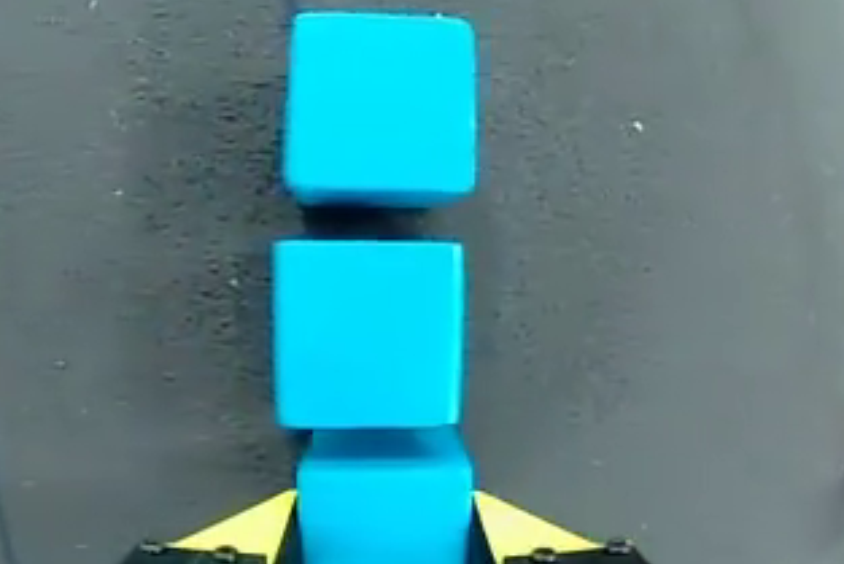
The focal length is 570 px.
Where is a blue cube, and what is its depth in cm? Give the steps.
Location: (384, 85)
Endpoints: (287, 110), (475, 110)
Size in pixels = 475 - 287 = 188 px
Real size: about 3.0 cm
Distance = focal length * real size / size in pixels = 570 * 3.0 / 188 = 9.1 cm
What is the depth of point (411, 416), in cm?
8.9
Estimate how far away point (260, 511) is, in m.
0.096
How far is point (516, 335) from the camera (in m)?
0.121
